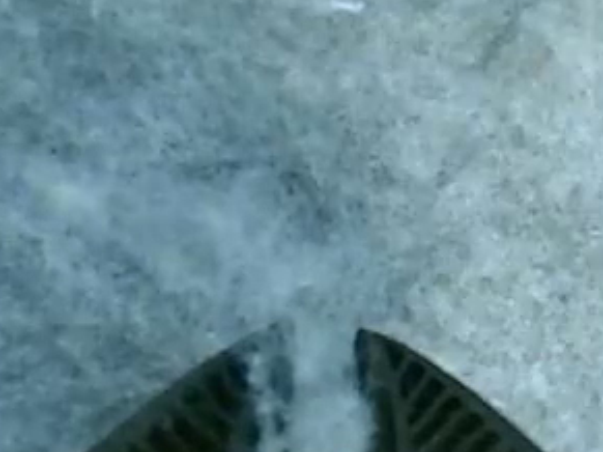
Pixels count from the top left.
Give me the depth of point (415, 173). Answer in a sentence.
In camera coordinates, point (415, 173) has a depth of 13.4 centimeters.
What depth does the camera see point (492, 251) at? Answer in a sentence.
The camera depth at point (492, 251) is 13.4 centimeters.
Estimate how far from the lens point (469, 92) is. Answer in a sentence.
Seen from the camera, point (469, 92) lies at a depth of 13.5 centimeters.
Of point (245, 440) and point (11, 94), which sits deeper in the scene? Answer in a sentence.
For point (245, 440) versus point (11, 94), the deeper object is point (11, 94).
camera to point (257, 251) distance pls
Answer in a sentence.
Point (257, 251) sits 13.2 centimeters from the camera.
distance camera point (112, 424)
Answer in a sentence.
Point (112, 424) has a depth from the camera of 13.0 centimeters.
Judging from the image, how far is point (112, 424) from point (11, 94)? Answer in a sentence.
The direct distance between point (112, 424) and point (11, 94) works out to 4.6 centimeters.
